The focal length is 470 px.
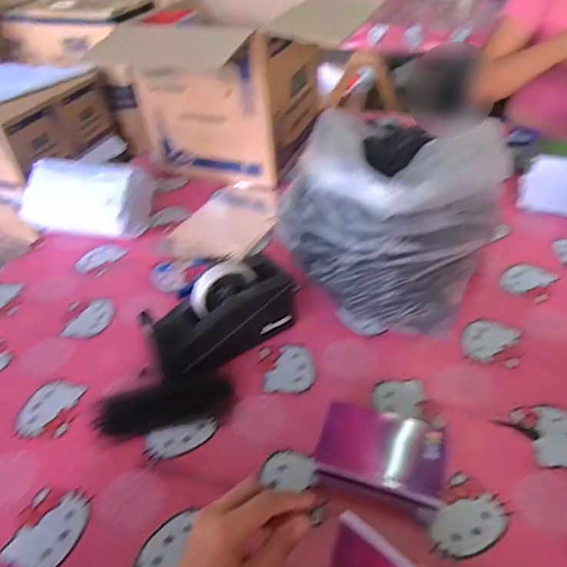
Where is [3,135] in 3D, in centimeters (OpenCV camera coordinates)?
(-115.1, -60.8, 192.5)

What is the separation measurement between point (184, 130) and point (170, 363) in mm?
591

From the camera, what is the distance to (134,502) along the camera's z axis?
0.495m

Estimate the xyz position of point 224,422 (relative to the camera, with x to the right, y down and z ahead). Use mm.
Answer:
(-71, 167, 565)

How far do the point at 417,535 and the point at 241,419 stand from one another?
22.8 cm

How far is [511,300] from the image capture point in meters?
0.696

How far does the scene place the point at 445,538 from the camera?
459 mm

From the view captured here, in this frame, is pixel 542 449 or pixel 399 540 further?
pixel 542 449

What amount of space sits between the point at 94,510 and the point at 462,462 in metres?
0.396

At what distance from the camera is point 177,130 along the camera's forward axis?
0.985 m

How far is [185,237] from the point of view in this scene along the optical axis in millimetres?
888

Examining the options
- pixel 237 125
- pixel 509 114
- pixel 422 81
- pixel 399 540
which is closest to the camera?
pixel 399 540

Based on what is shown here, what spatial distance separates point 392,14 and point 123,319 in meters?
1.985

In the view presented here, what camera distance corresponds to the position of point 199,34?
996 mm

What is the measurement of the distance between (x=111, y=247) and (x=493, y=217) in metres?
0.638

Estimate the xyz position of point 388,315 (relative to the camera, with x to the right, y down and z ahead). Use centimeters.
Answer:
(14.5, 4.4, 64.9)

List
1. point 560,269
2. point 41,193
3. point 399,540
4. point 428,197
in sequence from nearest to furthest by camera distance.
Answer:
point 399,540 → point 428,197 → point 560,269 → point 41,193

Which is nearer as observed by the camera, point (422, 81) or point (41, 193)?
point (41, 193)

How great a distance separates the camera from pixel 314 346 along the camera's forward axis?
2.131ft

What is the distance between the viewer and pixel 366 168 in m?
0.579

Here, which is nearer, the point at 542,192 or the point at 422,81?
the point at 542,192

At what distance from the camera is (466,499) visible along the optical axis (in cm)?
48.5

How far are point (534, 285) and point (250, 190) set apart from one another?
56.6 cm
